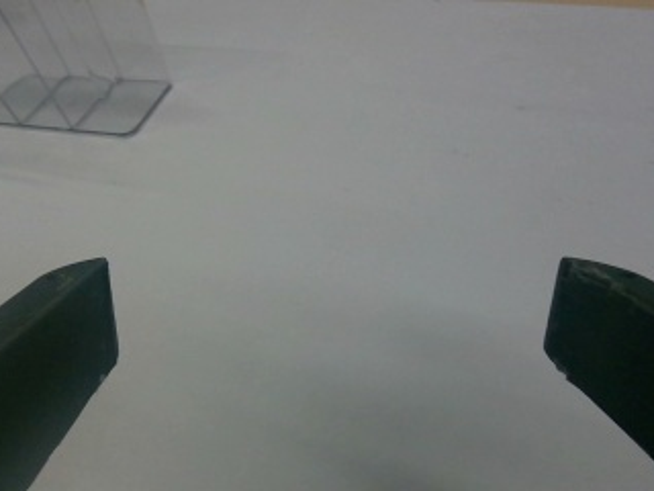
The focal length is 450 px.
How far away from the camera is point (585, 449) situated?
0.463 feet

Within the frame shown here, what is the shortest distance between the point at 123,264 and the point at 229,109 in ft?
0.392

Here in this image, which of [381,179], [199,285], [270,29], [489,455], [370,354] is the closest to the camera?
[489,455]

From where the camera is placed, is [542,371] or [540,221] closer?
[542,371]

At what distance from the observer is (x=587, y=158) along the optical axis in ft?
0.720

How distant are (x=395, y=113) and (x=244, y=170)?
9.0 centimetres

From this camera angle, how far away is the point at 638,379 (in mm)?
75

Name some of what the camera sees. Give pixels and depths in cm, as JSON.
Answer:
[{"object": "organizer", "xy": [60, 62], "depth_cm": 22.5}]

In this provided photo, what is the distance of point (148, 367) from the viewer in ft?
0.534

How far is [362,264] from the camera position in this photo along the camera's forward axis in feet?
0.616

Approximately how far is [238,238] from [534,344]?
0.125 metres

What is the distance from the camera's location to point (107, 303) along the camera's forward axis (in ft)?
0.262

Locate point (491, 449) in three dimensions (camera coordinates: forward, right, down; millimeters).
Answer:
(142, 50, 63)

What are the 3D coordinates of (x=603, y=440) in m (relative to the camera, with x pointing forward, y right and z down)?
(0.142, 0.084, 0.059)

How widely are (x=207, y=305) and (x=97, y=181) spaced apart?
110mm

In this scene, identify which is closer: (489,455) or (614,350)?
(614,350)

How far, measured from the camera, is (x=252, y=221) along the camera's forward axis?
206 millimetres

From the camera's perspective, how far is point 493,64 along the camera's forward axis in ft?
0.900
